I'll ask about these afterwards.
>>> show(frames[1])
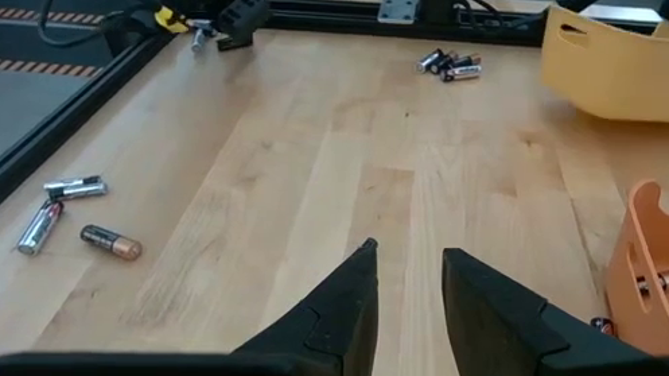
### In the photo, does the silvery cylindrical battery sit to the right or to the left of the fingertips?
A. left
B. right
A.

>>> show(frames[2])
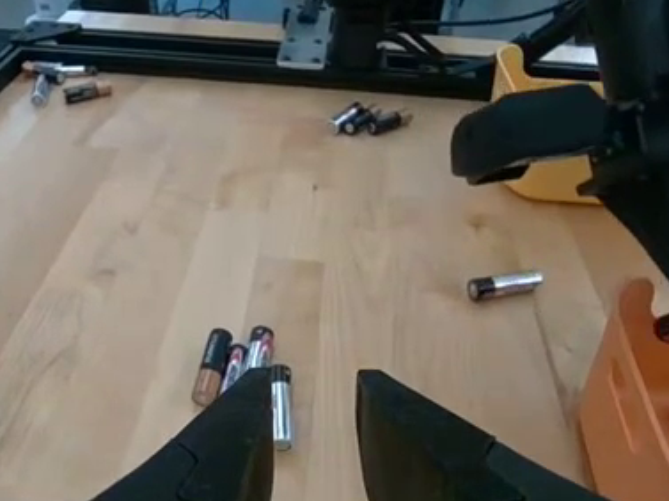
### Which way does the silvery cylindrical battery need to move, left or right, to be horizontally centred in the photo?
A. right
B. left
B.

